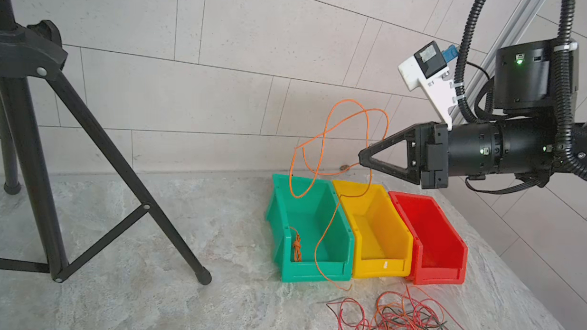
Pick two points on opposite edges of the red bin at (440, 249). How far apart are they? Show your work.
Actual size ≈ 18.1 cm
Opposite edges: (421, 195), (442, 283)
Apparent size = √((442 - 421)² + (283 - 195)²) = 90 px
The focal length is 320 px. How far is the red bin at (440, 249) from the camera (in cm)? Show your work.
Distance = focal length × actual size / apparent size = 320 × 18.1 / 90 = 64.4 cm
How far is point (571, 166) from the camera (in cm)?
32.4
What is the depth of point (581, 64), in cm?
65.5
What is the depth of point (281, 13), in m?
0.524
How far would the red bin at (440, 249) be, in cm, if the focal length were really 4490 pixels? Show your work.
Distance = focal length × actual size / apparent size = 4490 × 18.1 / 90 = 903.0 cm
